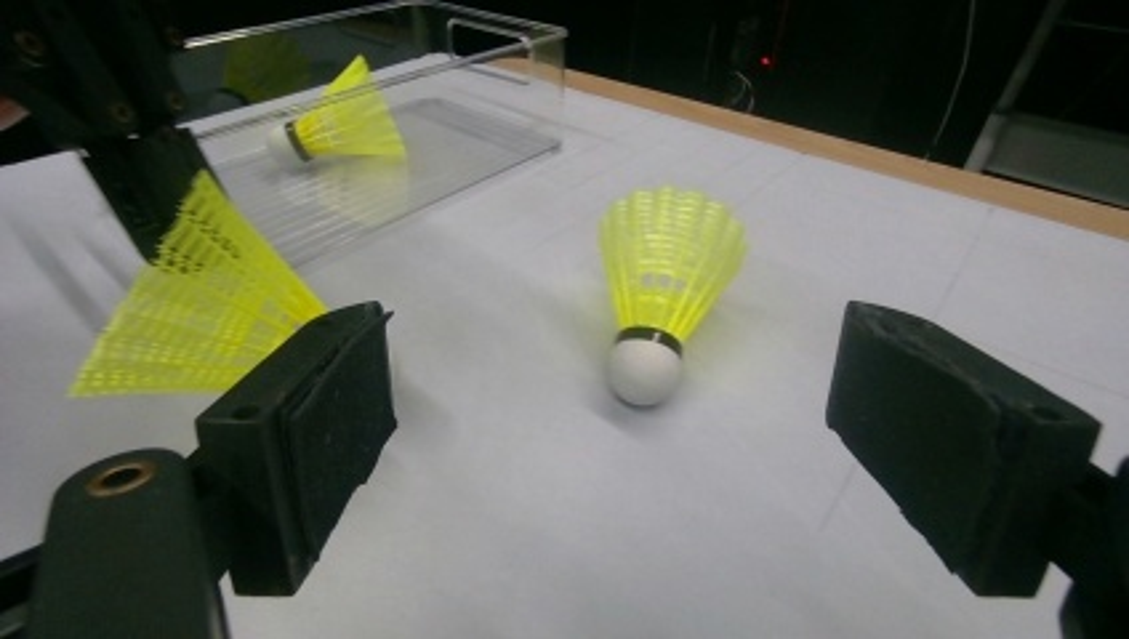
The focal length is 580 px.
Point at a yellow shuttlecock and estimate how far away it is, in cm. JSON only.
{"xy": [672, 232], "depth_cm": 22.4}
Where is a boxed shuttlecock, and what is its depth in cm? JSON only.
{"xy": [379, 105], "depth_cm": 28.4}
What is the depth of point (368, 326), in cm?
8.8
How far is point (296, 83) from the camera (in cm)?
38.2
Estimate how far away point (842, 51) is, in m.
1.542
